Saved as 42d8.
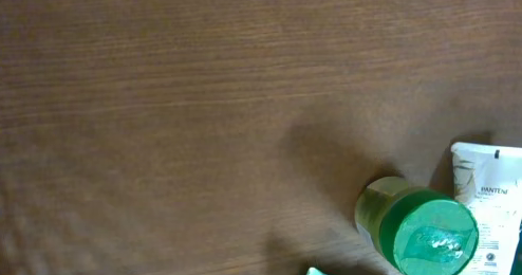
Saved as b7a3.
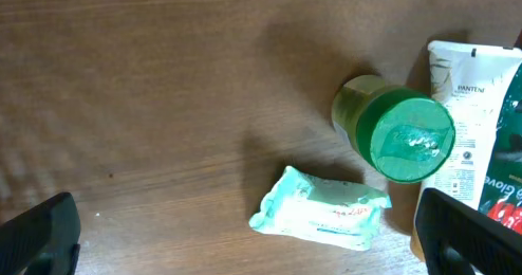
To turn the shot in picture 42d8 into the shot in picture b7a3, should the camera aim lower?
yes
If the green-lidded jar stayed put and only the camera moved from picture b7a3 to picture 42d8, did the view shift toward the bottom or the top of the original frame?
the top
